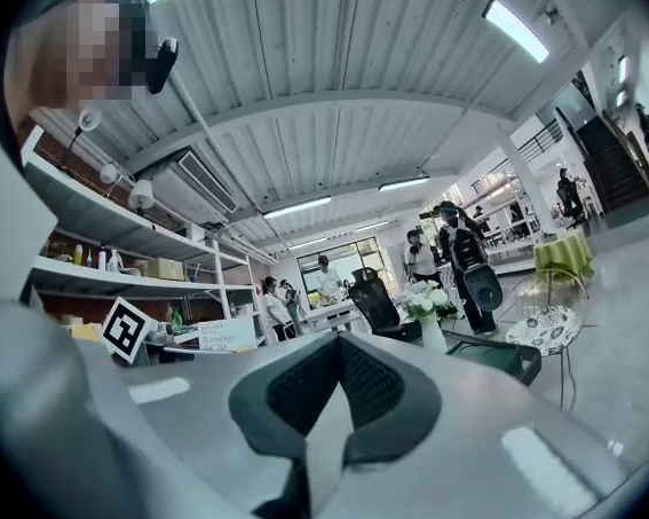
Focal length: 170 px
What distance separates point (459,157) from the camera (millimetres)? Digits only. 2797
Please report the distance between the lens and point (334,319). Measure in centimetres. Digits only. 261.0
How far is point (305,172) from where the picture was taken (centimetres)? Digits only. 252.4
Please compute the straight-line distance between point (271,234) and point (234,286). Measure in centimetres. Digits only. 266.1
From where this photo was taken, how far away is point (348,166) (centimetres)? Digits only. 263.7
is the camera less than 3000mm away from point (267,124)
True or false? true
